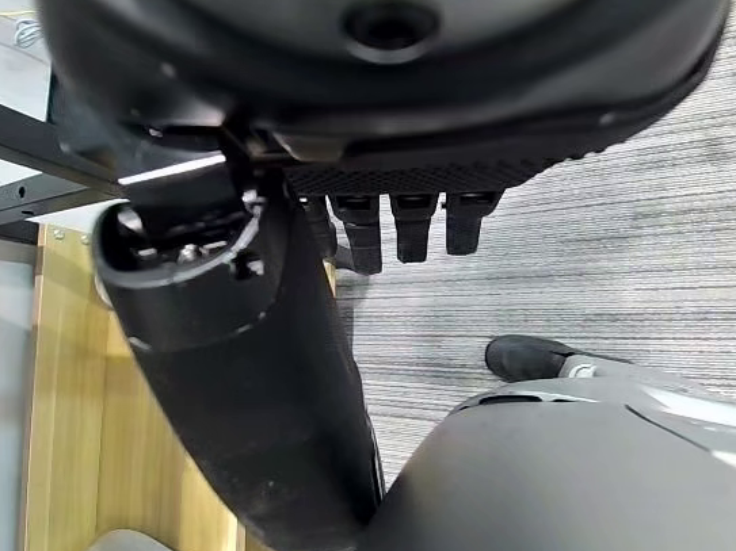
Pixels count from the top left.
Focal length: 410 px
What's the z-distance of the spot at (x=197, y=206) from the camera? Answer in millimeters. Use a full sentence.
Seen from the camera, the spot at (x=197, y=206) lies at a depth of 58 millimeters.

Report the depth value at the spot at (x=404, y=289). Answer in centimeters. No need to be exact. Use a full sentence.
From the lens, the spot at (x=404, y=289) is about 64 centimeters away.

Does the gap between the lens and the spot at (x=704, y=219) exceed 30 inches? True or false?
false

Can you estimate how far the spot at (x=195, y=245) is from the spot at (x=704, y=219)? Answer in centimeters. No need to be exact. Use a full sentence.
A straight line from the spot at (x=704, y=219) to the spot at (x=195, y=245) would be 64 centimeters long.

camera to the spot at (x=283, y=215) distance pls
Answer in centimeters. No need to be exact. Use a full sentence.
The spot at (x=283, y=215) appears at a camera distance of 6 centimeters.

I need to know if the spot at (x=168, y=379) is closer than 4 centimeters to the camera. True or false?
false

